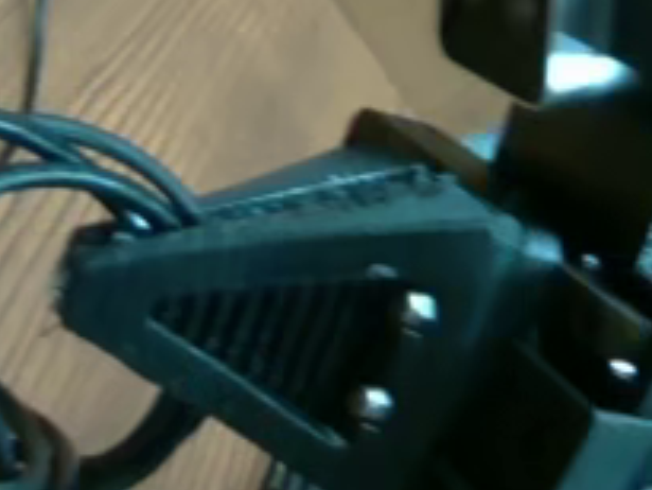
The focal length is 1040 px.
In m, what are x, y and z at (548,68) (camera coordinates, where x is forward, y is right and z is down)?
(0.197, 0.040, -0.033)

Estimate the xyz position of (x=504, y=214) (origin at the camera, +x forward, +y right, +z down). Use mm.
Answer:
(198, 32, -6)

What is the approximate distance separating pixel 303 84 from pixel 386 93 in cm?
12.9

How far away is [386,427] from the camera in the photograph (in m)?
0.20

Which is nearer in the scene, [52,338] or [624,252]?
[624,252]

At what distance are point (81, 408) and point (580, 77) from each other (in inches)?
12.35

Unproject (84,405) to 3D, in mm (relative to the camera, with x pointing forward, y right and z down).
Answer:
(454, -108, 71)

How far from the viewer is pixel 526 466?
19.8cm

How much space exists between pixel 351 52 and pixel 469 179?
0.63 meters

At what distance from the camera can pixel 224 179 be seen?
614 mm

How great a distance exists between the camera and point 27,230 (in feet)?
1.52

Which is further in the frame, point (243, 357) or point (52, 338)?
point (52, 338)

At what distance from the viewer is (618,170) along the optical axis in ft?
0.68

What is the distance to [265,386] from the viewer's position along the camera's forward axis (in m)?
0.20

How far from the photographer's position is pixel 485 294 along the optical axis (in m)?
0.20

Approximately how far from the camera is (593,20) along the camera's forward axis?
195mm

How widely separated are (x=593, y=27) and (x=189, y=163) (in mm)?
417

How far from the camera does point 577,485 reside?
7.59 inches

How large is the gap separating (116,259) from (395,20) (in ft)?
2.29
